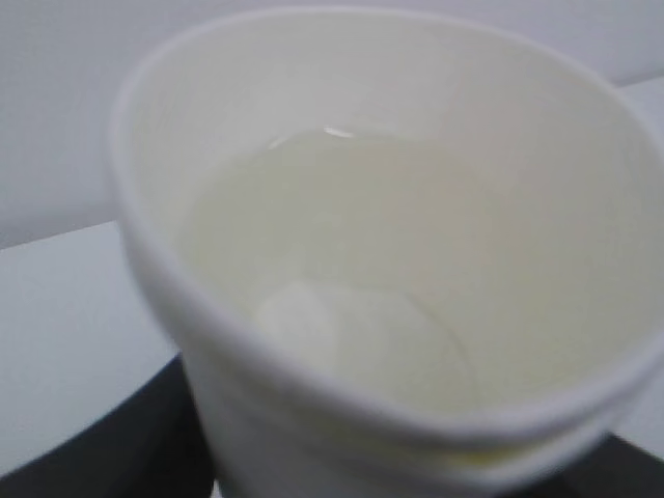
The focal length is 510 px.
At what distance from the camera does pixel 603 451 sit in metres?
0.071

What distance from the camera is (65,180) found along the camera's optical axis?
1.008ft

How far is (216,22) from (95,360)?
0.628 feet

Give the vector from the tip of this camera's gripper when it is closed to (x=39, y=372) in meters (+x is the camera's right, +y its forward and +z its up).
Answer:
(-0.135, 0.114, -0.032)

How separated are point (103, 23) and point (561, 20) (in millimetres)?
374

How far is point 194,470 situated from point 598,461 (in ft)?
0.197

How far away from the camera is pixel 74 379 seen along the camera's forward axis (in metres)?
0.232

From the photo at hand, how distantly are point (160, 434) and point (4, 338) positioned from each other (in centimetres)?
21.7

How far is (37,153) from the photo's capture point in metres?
0.289

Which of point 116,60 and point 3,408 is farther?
point 116,60

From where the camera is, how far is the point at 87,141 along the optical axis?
0.983 ft

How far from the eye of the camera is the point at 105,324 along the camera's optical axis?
0.849 feet

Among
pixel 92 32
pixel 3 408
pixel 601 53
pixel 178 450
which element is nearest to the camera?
pixel 178 450

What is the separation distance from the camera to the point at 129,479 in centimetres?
6.4

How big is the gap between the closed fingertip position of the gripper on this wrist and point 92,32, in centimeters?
23.5

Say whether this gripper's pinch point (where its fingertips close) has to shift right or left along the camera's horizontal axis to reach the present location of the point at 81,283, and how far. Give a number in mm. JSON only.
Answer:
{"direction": "left", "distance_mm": 138}

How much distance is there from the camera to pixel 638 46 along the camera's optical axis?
1.759 ft

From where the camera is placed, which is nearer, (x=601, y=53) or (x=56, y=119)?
(x=56, y=119)

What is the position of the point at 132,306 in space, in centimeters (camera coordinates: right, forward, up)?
(-10.5, 26.9, -3.9)

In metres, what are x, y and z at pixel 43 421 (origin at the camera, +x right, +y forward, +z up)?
(-0.121, 0.215, -0.079)

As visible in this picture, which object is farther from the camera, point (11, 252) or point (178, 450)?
point (11, 252)

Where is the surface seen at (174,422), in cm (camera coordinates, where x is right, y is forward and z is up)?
(-2.4, 7.9, -2.9)

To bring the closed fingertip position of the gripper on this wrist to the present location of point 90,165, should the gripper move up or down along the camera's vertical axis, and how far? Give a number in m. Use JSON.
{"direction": "up", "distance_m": 0.072}

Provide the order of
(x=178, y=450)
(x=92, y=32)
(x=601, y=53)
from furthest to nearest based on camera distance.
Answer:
1. (x=601, y=53)
2. (x=92, y=32)
3. (x=178, y=450)

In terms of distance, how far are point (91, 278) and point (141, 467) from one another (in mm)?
241

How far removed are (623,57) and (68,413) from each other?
0.580 m

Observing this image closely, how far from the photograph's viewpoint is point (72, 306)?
266mm
